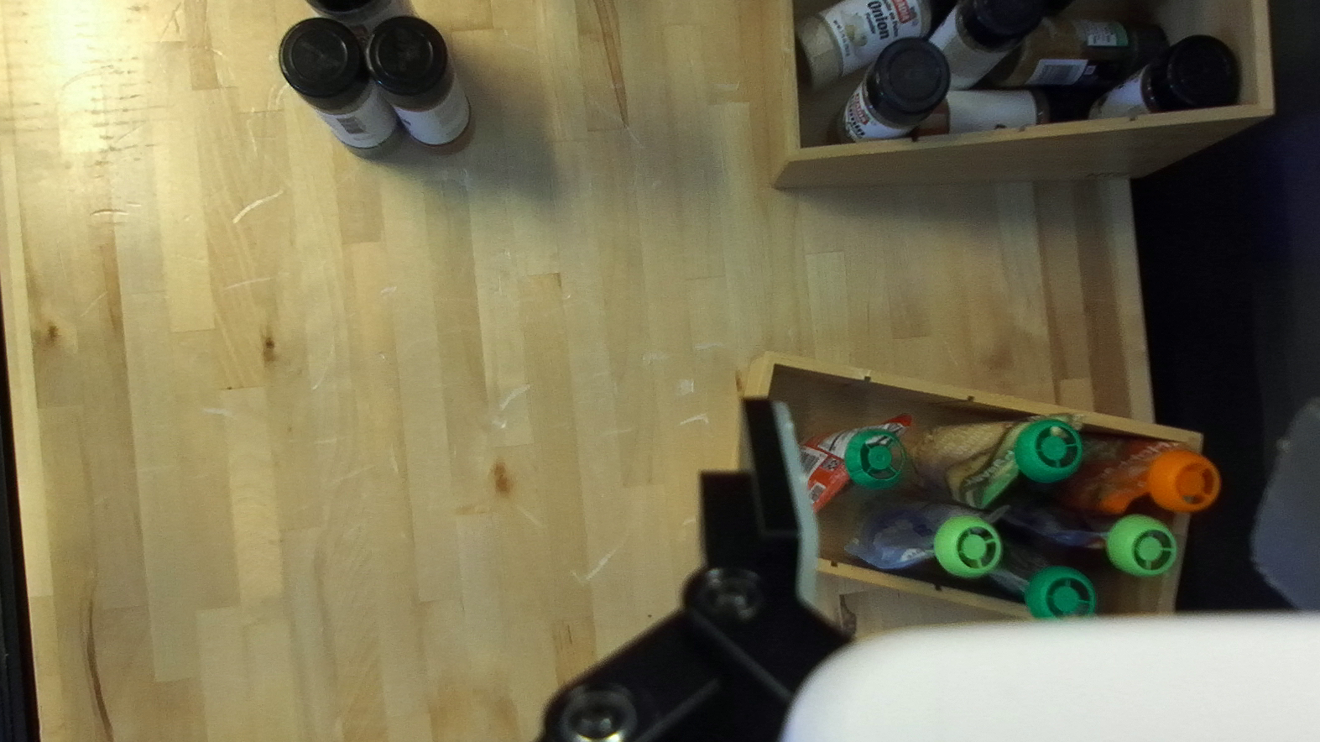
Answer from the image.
Q: Numbering the items starting from the image's left edge, which gets number 1, the orange cap at [1183, 477] or the bottle at [321, 54]?
A) the bottle
B) the orange cap
A: A
Q: To set a block down between the bottle at [321, 54] and the orange cap at [1183, 477] in the image, which side of the orange cap at [1183, 477] should it go on, left or right?
A) right
B) left
A: B
